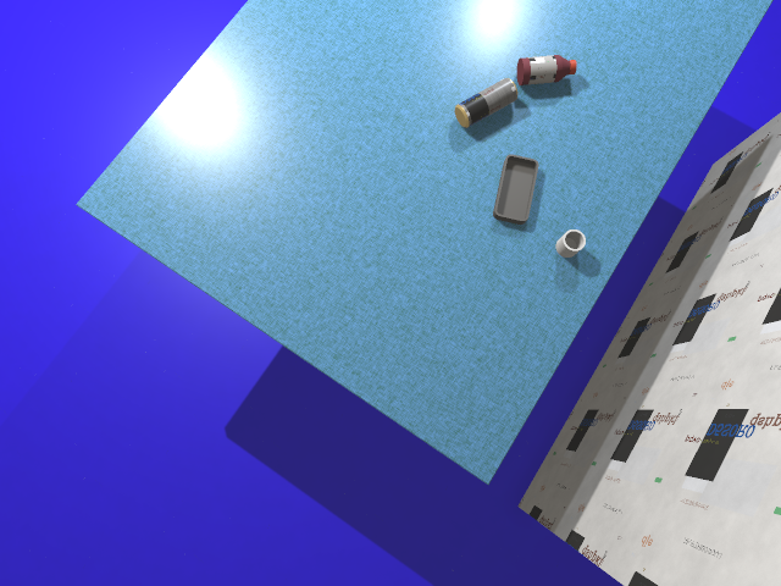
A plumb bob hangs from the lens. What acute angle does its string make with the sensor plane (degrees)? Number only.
77
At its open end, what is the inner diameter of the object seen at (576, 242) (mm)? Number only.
37
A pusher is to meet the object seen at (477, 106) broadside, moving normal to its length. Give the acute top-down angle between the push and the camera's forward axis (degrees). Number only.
31
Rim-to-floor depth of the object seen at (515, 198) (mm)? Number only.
17
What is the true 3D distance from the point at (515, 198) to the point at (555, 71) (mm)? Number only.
294
